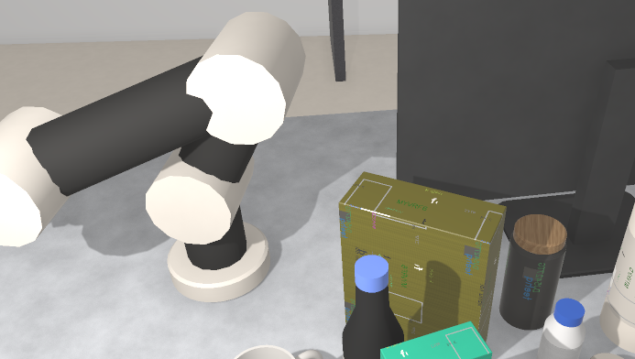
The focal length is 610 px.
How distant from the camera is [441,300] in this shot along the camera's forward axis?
0.651m

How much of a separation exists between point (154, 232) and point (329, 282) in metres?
0.299

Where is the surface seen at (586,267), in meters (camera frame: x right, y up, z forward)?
(0.366, -0.120, 0.815)

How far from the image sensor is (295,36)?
708 mm

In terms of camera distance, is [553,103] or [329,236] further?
[329,236]

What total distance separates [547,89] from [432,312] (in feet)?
1.004

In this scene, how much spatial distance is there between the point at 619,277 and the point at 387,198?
29.1 centimetres

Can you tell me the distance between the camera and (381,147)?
3.637ft

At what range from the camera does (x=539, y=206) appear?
3.042 feet

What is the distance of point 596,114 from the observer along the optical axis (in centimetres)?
75.1

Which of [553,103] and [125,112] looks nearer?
[125,112]

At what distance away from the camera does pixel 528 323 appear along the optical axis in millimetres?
735

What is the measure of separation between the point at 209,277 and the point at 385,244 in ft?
0.928

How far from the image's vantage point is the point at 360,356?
22.22 inches

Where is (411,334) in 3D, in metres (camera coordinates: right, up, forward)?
(0.110, -0.181, 0.705)

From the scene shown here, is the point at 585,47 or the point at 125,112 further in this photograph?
the point at 585,47

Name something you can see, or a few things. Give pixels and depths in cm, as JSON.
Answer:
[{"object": "bottle", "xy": [368, 335], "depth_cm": 55.5}, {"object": "jar", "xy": [532, 271], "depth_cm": 68.6}]

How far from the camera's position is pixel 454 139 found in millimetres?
767
